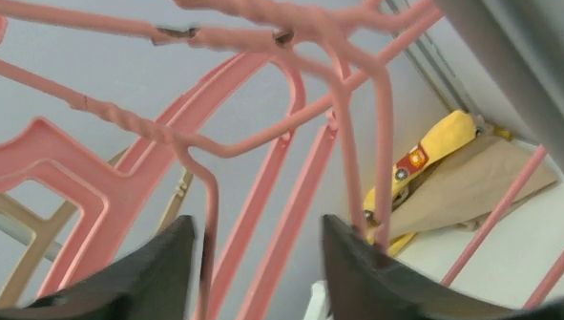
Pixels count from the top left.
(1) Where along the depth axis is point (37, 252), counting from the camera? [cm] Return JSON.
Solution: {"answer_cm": 33.5}
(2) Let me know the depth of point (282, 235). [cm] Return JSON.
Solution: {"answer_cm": 24.0}
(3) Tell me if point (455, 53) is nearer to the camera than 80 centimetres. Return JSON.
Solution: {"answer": true}
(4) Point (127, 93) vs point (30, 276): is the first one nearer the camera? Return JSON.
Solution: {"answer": false}
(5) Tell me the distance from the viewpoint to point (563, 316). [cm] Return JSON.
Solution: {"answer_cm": 3.4}
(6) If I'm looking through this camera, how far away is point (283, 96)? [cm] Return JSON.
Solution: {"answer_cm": 62.1}
